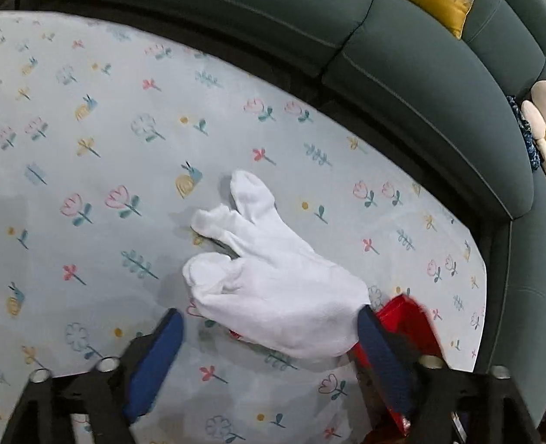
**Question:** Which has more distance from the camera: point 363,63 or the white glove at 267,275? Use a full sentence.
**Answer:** Comparing how far the white glove at 267,275 and point 363,63 are from the camera, the farther is point 363,63.

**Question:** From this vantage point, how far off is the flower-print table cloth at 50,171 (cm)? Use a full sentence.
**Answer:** The distance between the camera and the flower-print table cloth at 50,171 comes out to 12.4 cm.

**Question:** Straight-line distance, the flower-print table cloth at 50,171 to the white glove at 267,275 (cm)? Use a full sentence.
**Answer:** The flower-print table cloth at 50,171 and the white glove at 267,275 sit about 15.1 cm from each other.

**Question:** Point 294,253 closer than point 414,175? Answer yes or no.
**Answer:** yes

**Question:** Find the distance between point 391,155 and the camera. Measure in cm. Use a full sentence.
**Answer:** Relative to the camera, point 391,155 sits at a depth of 82.2 cm.

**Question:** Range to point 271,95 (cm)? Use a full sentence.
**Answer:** The z-distance from the camera to point 271,95 is 18.7 cm.

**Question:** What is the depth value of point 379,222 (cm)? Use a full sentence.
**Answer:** The camera depth at point 379,222 is 19.2 cm.

